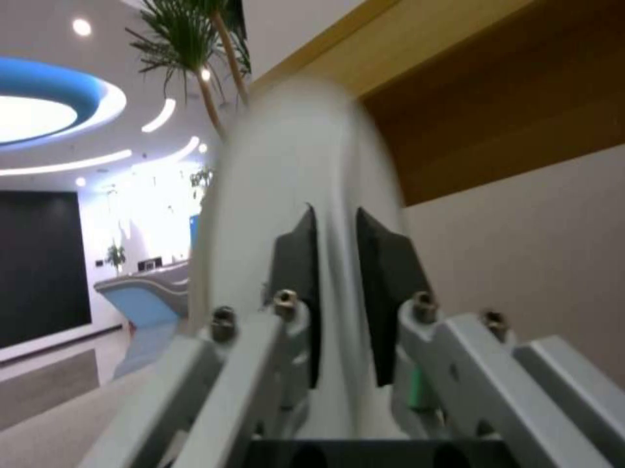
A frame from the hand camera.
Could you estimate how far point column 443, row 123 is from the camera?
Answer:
Depth: 72.6 cm.
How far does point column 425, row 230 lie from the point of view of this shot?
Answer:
That's 109.7 cm.
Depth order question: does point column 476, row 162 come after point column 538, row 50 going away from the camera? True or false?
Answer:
true
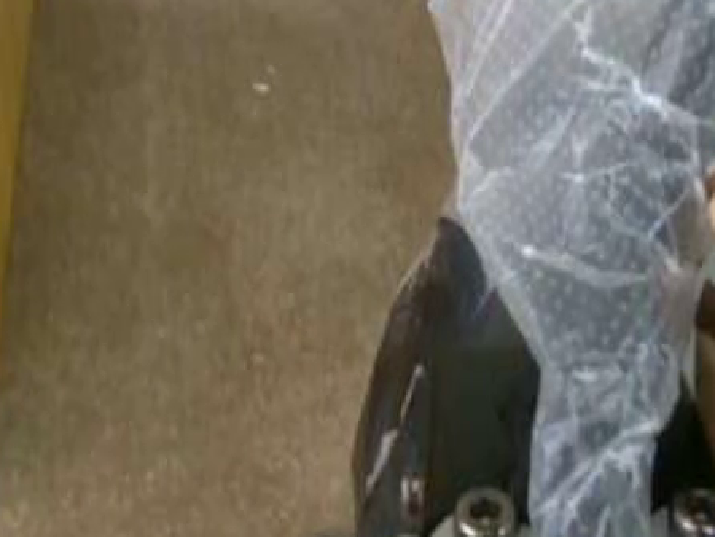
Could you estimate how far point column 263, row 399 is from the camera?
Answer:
Depth: 49.4 cm.
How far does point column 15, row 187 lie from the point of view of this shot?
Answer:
That's 55.3 cm.
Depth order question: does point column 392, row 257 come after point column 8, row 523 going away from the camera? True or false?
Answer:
true
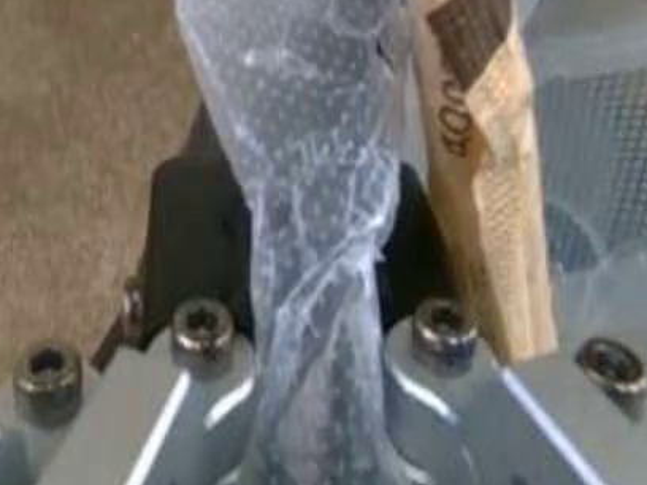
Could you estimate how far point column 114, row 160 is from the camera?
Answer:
Depth: 53.7 cm.
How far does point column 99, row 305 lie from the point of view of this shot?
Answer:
That's 48.1 cm.
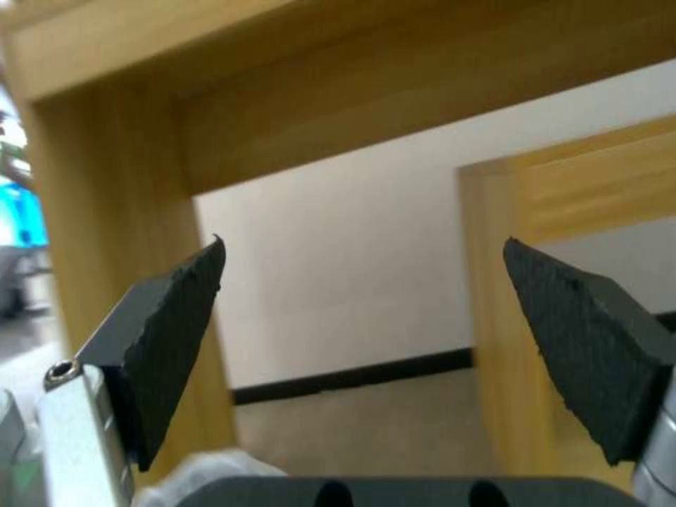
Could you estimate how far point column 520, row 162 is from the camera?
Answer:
Depth: 43.0 cm.
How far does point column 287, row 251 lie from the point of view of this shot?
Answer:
That's 117.0 cm.
